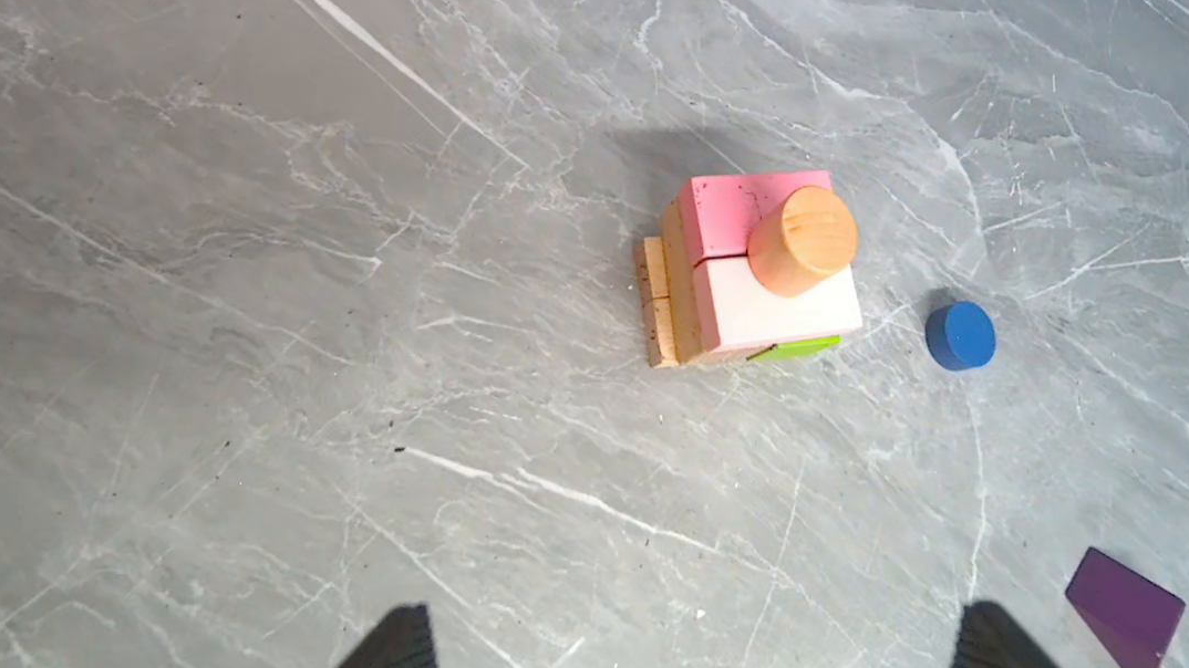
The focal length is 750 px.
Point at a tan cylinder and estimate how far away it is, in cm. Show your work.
Pixel: (802, 248)
Edge pixels: (757, 280), (846, 209)
Size in the image = √((846 - 757)² + (280 - 209)²) = 114 px
Real size ≈ 3.9 cm
Depth = focal length · real size / size in the image = 750 · 3.9 / 114 = 25.7 cm
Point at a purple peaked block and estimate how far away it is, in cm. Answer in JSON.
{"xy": [1126, 607], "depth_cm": 33.9}
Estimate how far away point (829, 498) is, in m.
0.321
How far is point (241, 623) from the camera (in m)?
0.236
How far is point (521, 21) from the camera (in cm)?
33.8
